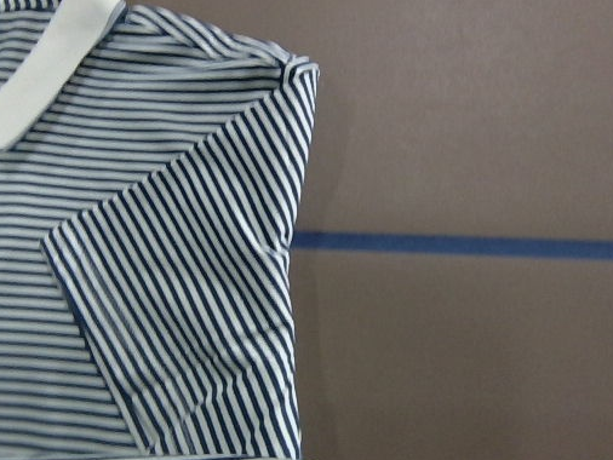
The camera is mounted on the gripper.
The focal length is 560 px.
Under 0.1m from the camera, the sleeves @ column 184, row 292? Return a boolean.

False

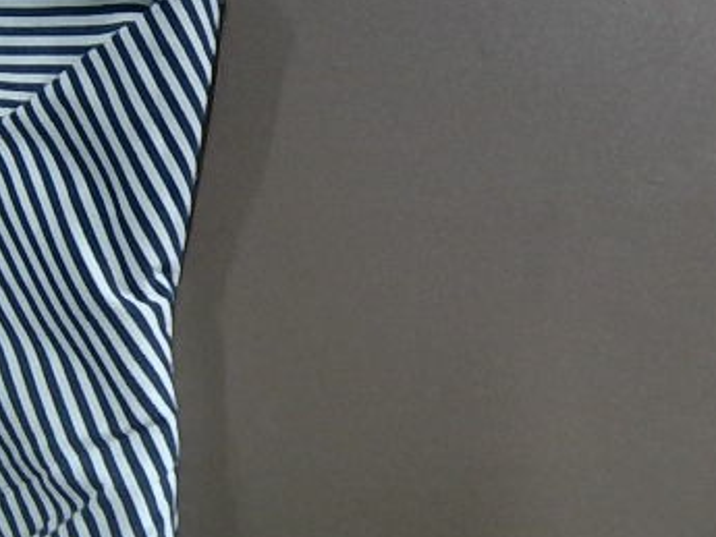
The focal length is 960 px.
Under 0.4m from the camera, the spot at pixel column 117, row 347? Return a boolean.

True

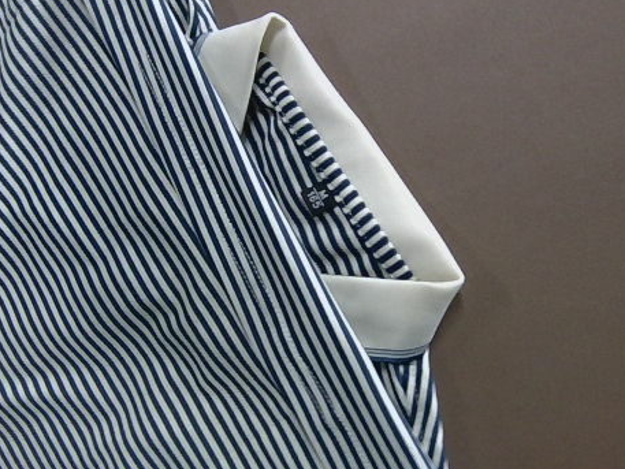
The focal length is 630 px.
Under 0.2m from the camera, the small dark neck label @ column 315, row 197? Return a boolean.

False

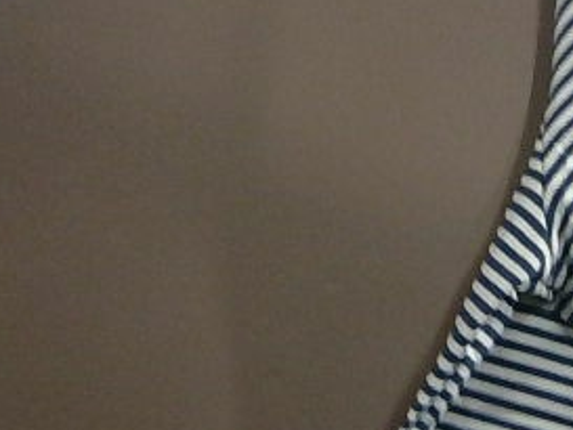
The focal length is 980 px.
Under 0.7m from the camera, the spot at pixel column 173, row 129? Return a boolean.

True

